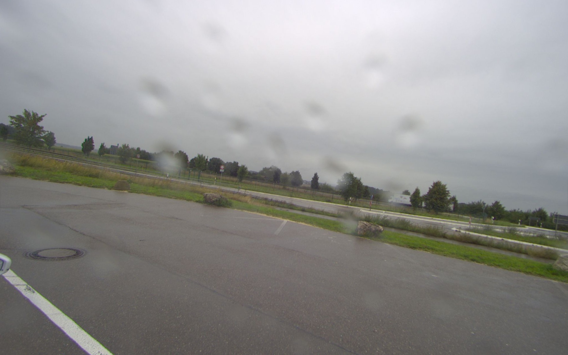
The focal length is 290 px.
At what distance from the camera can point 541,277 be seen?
714cm

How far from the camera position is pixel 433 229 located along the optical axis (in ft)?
69.2

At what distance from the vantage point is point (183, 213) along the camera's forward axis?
31.5 feet

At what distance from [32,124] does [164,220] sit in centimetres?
6320

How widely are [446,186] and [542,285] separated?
47495 mm

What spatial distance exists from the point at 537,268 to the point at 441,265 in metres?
3.08

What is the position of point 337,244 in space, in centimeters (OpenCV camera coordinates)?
(143, 155, 804)

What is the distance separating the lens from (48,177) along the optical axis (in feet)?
44.9

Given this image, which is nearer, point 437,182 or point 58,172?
point 58,172

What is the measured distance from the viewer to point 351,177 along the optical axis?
148 feet

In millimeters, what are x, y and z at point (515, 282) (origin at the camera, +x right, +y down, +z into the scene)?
(4940, 2003, 6253)

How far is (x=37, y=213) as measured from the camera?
7.06m

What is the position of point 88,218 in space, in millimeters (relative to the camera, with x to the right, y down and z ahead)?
(-4856, 775, 7210)

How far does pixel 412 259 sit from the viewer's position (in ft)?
24.0

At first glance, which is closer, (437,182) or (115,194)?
(115,194)

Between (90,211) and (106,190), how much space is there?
5427 mm

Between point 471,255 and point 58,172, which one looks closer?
point 471,255

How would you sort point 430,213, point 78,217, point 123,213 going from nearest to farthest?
point 78,217, point 123,213, point 430,213

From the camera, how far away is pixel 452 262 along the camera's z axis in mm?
7453

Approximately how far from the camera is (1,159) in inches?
600

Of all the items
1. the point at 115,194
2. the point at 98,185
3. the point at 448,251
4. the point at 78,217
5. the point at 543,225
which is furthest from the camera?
the point at 543,225

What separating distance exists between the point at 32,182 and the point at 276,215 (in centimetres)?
1010

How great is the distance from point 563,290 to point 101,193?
47.8 ft
